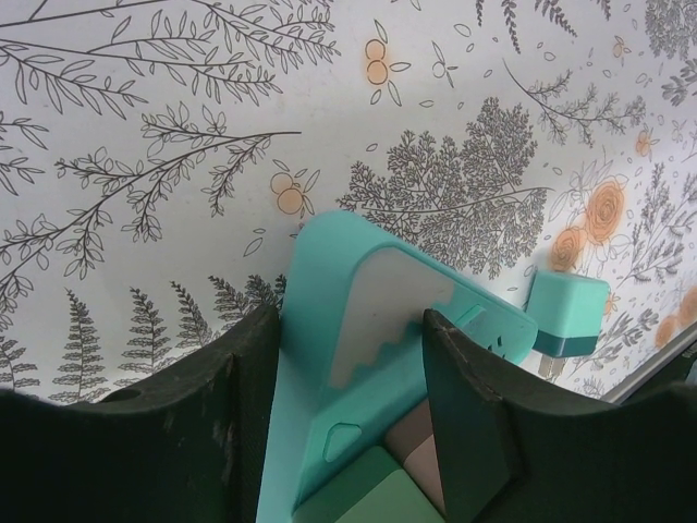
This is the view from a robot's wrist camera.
How far in front of the tool tip does the teal plug at (567, 302) sit along the gripper's axis, ignoring sideways offset? [millimeters] Leave out the unit.
49
Please say if the teal plug at (567, 302) is on the left or right of the tool.
right
